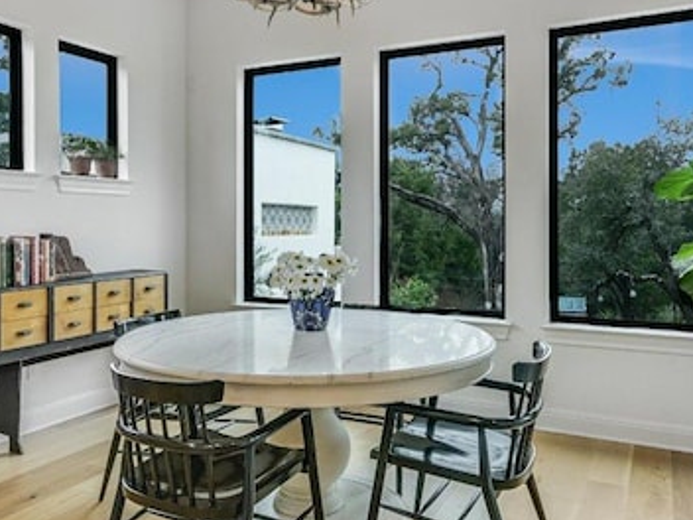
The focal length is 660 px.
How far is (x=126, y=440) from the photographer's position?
202 cm

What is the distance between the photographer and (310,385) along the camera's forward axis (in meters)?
2.06

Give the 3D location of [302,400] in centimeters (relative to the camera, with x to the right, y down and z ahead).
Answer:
(-14, 44, 209)

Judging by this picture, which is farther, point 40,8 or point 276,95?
point 276,95

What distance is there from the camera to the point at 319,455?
2671mm

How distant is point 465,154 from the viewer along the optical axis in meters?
4.26

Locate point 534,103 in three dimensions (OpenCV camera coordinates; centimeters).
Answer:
(113, -95, 393)

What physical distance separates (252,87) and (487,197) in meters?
2.03

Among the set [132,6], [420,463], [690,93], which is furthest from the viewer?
[132,6]

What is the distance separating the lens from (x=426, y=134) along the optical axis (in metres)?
4.37

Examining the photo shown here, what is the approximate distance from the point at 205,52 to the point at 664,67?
3210 millimetres

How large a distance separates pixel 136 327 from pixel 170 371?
89cm

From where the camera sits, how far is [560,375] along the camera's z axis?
12.9 ft

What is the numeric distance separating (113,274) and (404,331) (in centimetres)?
218

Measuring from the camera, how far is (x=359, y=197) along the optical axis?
14.7ft

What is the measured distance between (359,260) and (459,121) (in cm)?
114

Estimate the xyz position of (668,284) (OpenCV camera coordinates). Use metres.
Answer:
(1.81, 0.13, 3.75)

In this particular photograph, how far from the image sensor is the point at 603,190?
3.88m

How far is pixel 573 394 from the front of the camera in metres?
3.90

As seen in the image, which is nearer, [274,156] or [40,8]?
[40,8]

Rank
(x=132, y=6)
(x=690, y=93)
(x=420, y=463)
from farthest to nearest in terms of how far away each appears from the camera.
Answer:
(x=132, y=6)
(x=690, y=93)
(x=420, y=463)

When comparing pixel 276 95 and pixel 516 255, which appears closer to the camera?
pixel 516 255

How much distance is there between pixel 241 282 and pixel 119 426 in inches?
115
